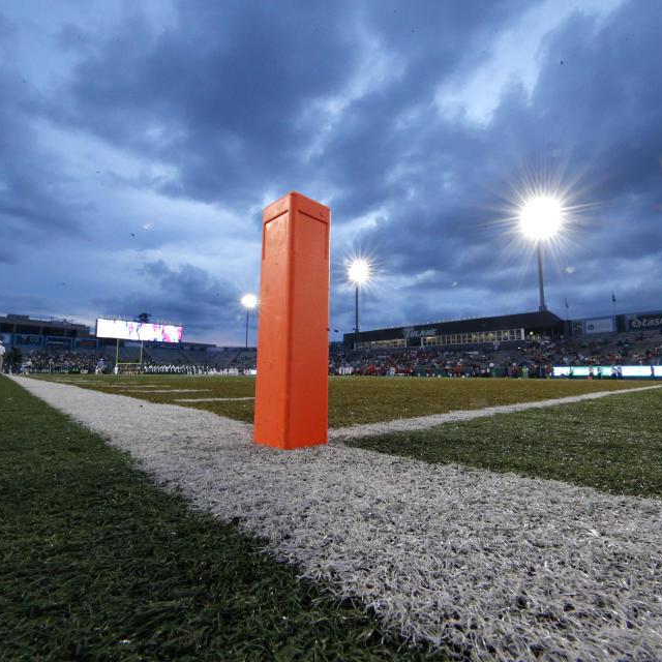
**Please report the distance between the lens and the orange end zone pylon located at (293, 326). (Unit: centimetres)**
I'd estimate 83.5 cm.

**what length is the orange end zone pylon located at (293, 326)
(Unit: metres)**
About 0.460 m, I think.

